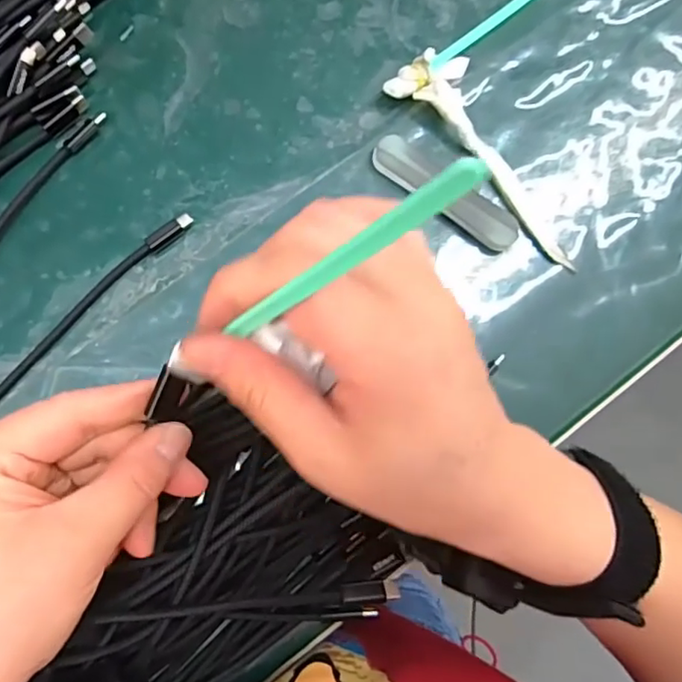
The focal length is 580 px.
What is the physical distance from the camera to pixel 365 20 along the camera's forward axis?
33.4 cm

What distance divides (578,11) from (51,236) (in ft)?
1.03

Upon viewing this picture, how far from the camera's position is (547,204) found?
330 millimetres

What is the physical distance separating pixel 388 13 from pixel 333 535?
0.918 ft

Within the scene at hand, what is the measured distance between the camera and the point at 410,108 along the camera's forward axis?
32.9 centimetres

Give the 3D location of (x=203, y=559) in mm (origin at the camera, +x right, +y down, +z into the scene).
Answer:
(-60, 94, 238)

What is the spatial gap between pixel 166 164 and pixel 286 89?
0.08 meters

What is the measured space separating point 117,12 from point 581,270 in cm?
28.4

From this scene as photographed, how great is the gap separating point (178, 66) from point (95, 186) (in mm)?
80

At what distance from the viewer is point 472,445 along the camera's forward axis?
162 millimetres

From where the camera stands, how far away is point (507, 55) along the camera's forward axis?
0.34 metres

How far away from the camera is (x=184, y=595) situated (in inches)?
9.19

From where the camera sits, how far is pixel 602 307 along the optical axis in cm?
32.7

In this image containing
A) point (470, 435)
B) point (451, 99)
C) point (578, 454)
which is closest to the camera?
point (470, 435)

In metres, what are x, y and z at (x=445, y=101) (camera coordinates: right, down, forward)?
(0.051, -0.123, 0.320)

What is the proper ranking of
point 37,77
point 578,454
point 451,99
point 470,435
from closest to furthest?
1. point 470,435
2. point 578,454
3. point 37,77
4. point 451,99

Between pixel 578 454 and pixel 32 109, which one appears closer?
pixel 578 454

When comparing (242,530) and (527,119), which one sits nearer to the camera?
(242,530)

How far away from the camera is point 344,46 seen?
1.080 feet

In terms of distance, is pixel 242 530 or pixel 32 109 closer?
pixel 242 530

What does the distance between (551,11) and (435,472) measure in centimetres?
30.4

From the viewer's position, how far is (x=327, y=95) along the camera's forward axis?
0.32m

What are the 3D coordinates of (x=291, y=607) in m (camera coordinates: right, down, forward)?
(-0.025, 0.125, 0.264)
